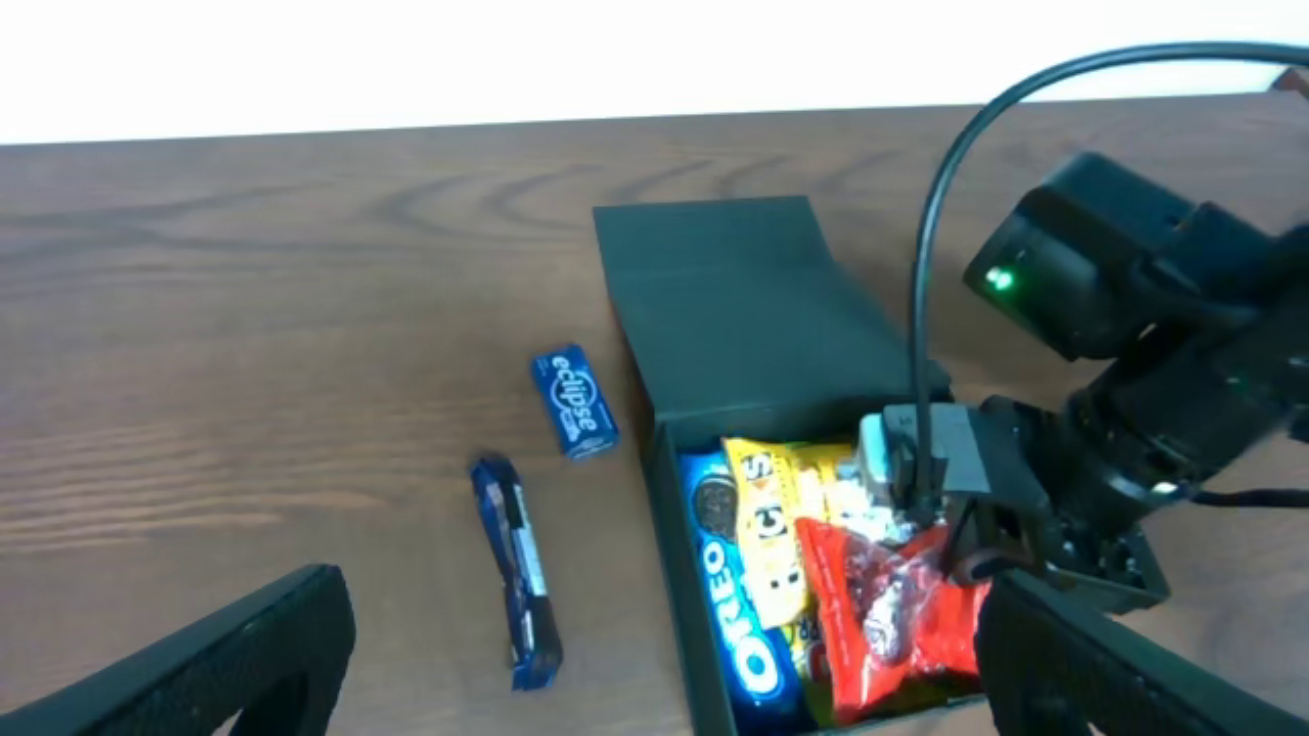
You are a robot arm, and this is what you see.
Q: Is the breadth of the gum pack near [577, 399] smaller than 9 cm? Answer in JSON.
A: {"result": true}
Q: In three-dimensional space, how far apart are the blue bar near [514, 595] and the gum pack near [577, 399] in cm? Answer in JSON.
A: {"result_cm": 13.5}
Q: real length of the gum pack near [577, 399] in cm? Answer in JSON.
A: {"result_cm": 8.0}
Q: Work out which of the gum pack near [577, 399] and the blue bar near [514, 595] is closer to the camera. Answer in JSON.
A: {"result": "blue bar"}
